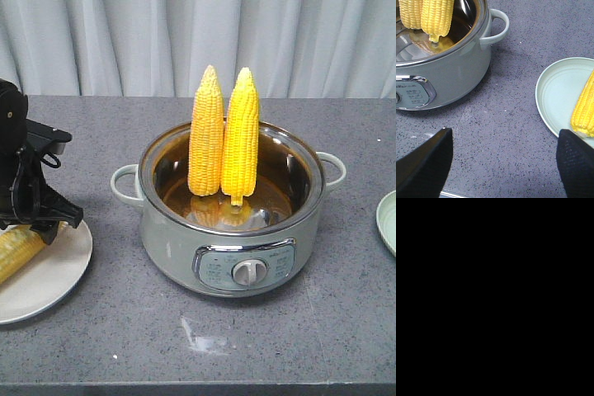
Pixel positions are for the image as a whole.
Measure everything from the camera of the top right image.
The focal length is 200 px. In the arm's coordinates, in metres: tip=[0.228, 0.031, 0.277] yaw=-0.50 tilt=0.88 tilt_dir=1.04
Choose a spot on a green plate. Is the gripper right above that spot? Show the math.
Green plate: at (556, 91)
Going straight down, the gripper lands at: (498, 183)
Gap right in the picture: about 0.107 m
Gap up in the picture: about 0.163 m
Picture right, in the arm's axes = (cos(yaw), sin(yaw)) = (cos(-0.50), sin(-0.50)) = (0.878, -0.479)
Picture up, in the arm's axes = (-sin(yaw), cos(yaw)) = (0.479, 0.878)
Move = gap right * picture right + gap up * picture up = 0.107 * (0.878, -0.479) + 0.163 * (0.479, 0.878) = (0.172, 0.092) m
Goal = tip + move = (0.228, 0.031) + (0.172, 0.092) = (0.400, 0.123) m
Distance to move = sqrt(0.172^2 + 0.092^2) = 0.195 m
Lined up (within 0.02 m)? 0.195 >= 0.02, so no
